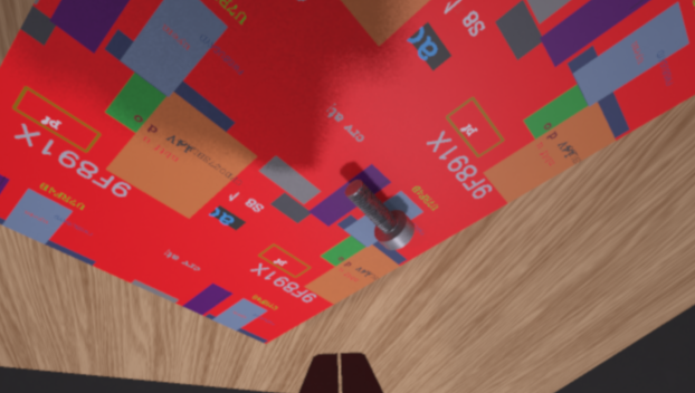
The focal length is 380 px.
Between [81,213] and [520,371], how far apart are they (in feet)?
1.160

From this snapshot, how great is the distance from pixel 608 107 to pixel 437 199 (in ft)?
0.212

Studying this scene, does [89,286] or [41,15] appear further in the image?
[89,286]

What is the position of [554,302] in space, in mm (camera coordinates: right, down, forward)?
(146, 75, 270)

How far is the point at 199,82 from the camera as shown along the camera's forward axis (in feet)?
0.387

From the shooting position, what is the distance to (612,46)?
0.120 meters

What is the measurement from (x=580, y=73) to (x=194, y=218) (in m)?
0.146

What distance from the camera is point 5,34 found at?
0.139 m

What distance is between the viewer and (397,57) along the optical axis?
0.385ft

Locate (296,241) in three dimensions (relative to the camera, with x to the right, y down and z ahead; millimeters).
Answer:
(-22, 20, 165)

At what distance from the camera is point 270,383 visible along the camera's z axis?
0.325 metres

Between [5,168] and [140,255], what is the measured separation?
0.183 ft

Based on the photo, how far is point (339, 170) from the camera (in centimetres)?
14.2

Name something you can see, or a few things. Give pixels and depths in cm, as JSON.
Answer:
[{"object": "book", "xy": [311, 90], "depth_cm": 12.2}, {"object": "bolt", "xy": [388, 223], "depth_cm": 14.6}]

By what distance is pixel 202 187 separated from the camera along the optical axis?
14.3 cm

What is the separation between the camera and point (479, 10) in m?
0.111
